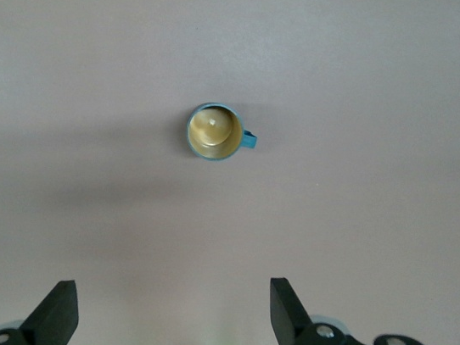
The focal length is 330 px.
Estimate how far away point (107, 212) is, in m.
0.60
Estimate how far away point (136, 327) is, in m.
0.66
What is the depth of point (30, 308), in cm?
64.6
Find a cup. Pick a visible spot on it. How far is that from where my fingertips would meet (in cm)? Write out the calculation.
Where the fingertips would meet: at (173, 285), depth: about 16.4 cm
Cup: at (216, 134), depth: about 55.5 cm
Ahead = object depth - fingertip depth = 55.5 - 16.4 = 39.1 cm
Right of the fingertips: about 4.7 cm
Down from the fingertips: about -11.3 cm
Distance = sqrt(ahead^2 + right^2 + down^2) = sqrt(39.1^2 + 4.7^2 + (-11.3)^2) = 41.0 cm
